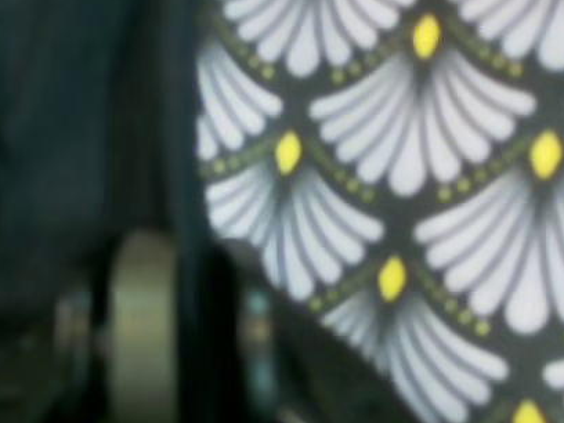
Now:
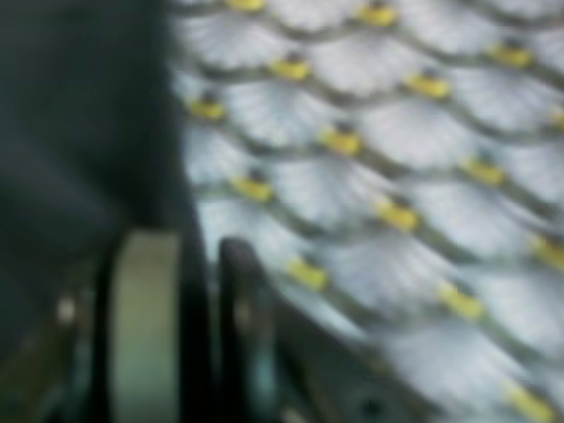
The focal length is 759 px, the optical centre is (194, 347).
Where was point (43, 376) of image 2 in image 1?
on the gripper
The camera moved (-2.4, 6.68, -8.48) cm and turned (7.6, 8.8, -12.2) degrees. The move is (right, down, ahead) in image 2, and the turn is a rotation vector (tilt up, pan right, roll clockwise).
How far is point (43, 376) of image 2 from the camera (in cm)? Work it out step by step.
Same point in image 1: it moves with the camera, so can't triangulate
Estimated depth ≈ 9.0 cm
